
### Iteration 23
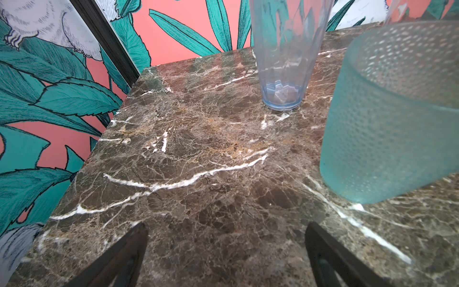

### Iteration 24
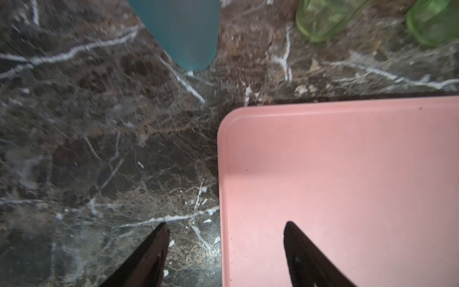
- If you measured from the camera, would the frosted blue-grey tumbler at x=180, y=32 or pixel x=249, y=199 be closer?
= frosted blue-grey tumbler at x=180, y=32
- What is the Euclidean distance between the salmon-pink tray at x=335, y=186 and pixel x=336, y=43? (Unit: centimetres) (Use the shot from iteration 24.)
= 17.2
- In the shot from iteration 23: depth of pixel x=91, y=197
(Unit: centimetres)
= 21.0
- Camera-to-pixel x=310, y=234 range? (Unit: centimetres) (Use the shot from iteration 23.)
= 9.1
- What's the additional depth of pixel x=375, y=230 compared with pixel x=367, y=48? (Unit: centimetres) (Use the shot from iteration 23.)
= 3.2
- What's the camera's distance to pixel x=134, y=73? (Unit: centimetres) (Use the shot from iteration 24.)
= 21.5
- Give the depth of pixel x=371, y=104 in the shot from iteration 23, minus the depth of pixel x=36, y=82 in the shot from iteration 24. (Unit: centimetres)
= -13.6
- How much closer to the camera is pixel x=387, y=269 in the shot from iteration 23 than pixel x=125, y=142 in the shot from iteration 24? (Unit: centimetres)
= 8.8
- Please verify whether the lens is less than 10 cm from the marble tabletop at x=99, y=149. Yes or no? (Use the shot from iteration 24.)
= No
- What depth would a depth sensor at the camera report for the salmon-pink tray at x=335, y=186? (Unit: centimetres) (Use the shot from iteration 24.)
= 19.0
